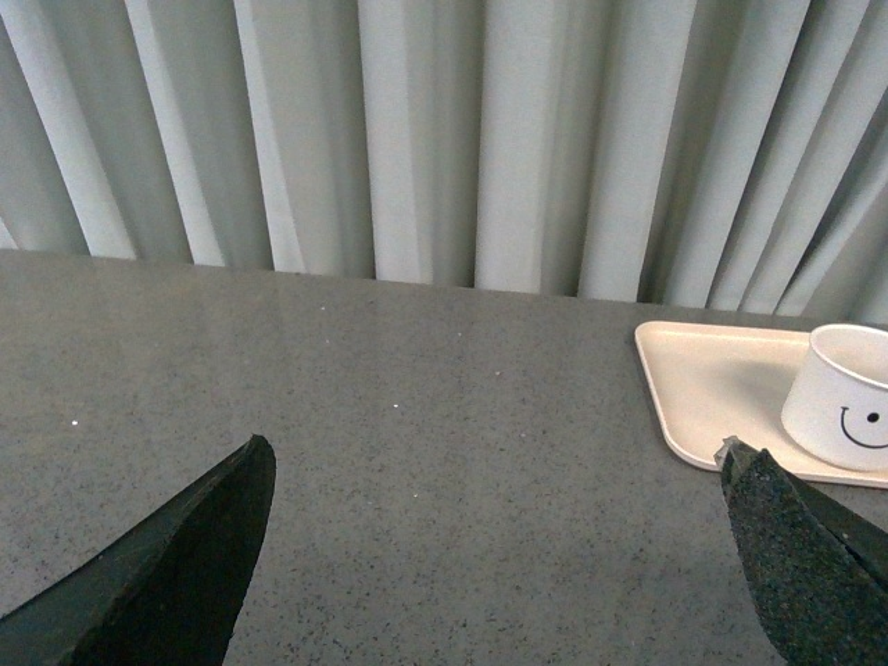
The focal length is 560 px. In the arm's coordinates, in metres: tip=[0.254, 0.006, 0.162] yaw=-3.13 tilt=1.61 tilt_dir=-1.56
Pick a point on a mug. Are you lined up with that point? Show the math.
Mug: pixel (834, 415)
Where the gripper would land, going straight down: below the image
Gap right in the image ≈ 0.292 m
Gap up in the image ≈ 0.260 m
Image right, in the arm's axes = (cos(yaw), sin(yaw)) = (cos(-3.13), sin(-3.13)) = (-1.000, -0.012)
Image up, in the arm's axes = (-sin(yaw), cos(yaw)) = (0.012, -1.000)
Move = gap right × image right + gap up × image up = 0.292 × (-1.000, -0.012) + 0.260 × (0.012, -1.000) = (-0.289, -0.264) m
Target = tip + move = (0.254, 0.006) + (-0.289, -0.264) = (-0.035, -0.258) m
Distance to move = √((-0.289)² + (-0.264)²) = 0.391 m
Lined up (within 0.02 m)? 0.391 ≥ 0.02, so no
